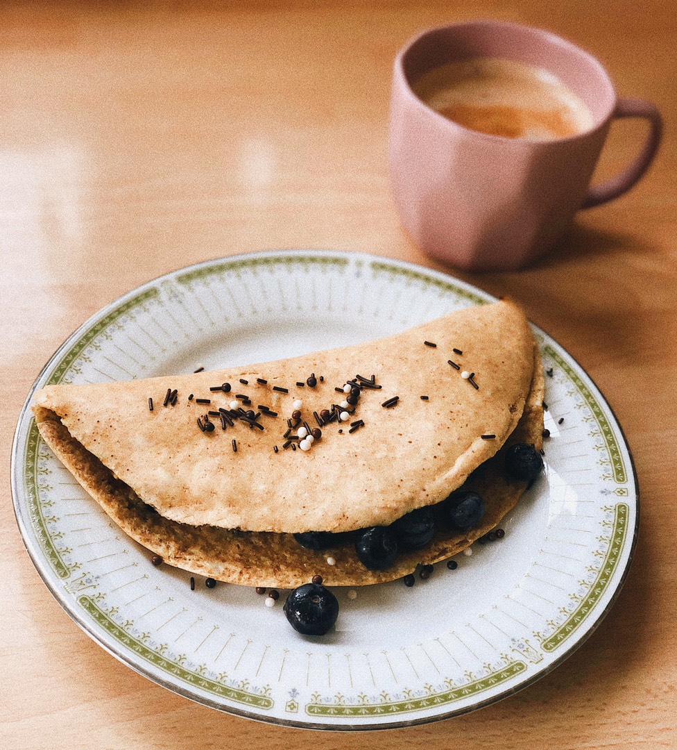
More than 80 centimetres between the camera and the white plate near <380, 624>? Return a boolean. false
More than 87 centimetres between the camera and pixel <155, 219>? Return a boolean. false
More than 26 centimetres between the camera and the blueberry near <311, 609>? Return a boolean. true
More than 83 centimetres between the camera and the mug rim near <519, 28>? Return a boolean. false
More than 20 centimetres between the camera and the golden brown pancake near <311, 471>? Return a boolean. true
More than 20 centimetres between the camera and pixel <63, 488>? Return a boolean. true
